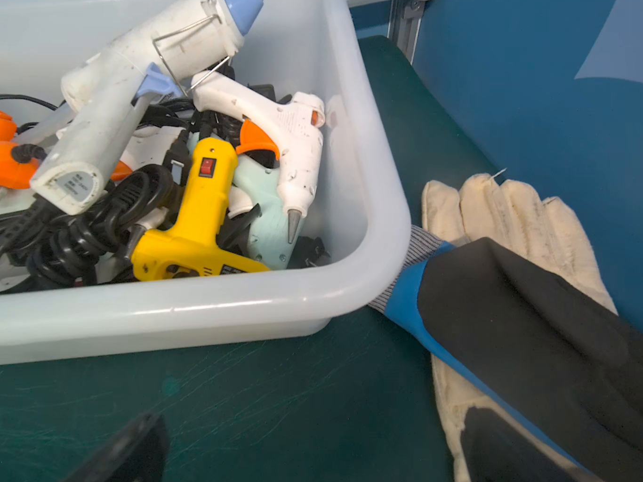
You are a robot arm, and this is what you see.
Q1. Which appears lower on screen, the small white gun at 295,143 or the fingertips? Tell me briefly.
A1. The fingertips are lower in the image.

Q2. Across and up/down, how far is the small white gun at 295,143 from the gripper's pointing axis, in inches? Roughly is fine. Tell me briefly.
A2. Shift 1 inch left and 2 inches up.

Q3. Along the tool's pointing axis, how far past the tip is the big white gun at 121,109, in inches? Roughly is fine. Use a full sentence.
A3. The gripper's remaining advance to be level with the big white gun at 121,109 is 6 inches.

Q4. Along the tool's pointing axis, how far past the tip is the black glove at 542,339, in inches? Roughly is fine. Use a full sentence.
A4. The gripper's remaining advance to be level with the black glove at 542,339 is 4 inches.

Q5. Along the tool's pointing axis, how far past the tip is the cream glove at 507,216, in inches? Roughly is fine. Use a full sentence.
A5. The gripper's remaining advance to be level with the cream glove at 507,216 is 8 inches.

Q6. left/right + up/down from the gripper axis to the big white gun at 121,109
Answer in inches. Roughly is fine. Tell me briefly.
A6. Go 5 inches left and 3 inches up.

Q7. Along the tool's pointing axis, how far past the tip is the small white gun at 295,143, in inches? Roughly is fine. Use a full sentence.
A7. The gripper's remaining advance to be level with the small white gun at 295,143 is 8 inches.

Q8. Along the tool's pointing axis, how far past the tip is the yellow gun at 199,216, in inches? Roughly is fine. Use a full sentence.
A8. The gripper's remaining advance to be level with the yellow gun at 199,216 is 6 inches.

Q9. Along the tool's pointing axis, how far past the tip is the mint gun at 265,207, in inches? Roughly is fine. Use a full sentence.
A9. The gripper's remaining advance to be level with the mint gun at 265,207 is 7 inches.

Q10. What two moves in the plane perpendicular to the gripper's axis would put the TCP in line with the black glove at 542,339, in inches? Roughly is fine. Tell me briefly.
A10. The gripper should go 6 inches right and 2 inches down.

